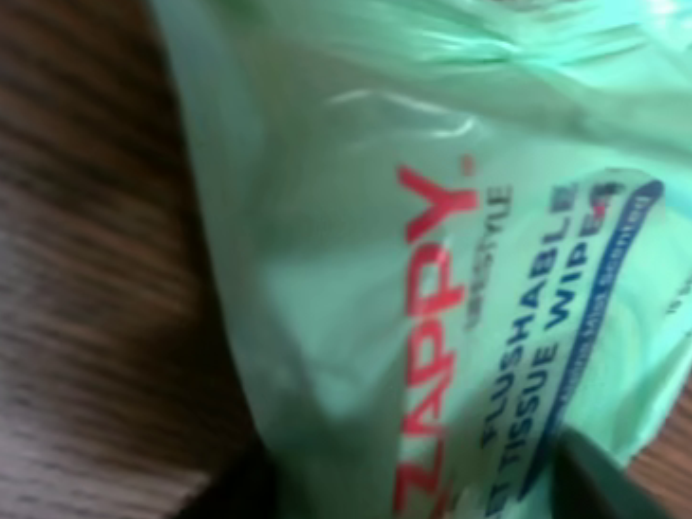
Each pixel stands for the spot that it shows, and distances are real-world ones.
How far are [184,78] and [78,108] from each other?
0.013 m

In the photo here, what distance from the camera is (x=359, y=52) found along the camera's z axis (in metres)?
0.069

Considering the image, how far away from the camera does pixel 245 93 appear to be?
0.068m

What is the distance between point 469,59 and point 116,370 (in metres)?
0.062

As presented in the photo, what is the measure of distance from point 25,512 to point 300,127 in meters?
0.070

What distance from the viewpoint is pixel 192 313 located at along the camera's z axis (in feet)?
0.285

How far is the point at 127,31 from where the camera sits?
0.070 m

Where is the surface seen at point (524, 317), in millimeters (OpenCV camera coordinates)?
(22, 7, 73)

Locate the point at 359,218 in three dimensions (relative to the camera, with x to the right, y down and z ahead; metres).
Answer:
(0.002, -0.004, 0.066)

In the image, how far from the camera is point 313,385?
7.1 centimetres

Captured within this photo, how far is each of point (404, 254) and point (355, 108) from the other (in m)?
0.017

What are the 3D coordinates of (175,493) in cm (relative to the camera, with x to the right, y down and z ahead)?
(-2.6, 3.6, 9.9)

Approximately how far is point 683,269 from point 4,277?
94mm

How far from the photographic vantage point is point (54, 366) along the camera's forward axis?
85 millimetres

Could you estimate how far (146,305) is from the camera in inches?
3.34

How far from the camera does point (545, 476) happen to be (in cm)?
8.4

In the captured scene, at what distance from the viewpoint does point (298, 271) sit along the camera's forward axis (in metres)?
0.068

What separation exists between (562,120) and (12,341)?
0.246ft
